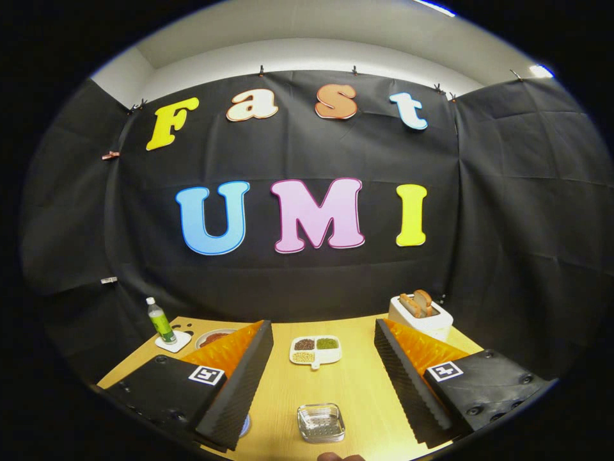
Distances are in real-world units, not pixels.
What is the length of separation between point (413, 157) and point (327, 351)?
0.823m

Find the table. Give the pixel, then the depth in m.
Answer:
[352,384], 0.360 m

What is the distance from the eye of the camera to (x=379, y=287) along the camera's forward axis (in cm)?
76.0

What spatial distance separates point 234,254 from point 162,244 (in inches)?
13.93

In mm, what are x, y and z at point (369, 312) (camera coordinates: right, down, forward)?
(252, 389, 775)

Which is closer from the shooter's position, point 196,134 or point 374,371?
point 374,371

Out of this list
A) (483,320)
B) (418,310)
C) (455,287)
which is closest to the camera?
(418,310)

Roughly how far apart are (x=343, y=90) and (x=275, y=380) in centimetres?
109.2

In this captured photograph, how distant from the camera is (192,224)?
720mm

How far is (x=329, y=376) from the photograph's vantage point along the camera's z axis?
0.405 m

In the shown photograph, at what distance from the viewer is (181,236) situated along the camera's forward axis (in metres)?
0.731

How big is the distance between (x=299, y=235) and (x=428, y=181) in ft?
1.819

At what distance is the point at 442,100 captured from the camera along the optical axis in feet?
2.077

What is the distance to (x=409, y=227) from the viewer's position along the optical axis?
28.81 inches

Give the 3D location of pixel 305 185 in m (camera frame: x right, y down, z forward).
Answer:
(-0.007, -0.176, 0.698)

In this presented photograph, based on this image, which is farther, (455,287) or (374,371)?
(455,287)

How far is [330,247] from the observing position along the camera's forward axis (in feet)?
2.410

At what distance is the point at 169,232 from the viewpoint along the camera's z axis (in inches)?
28.70
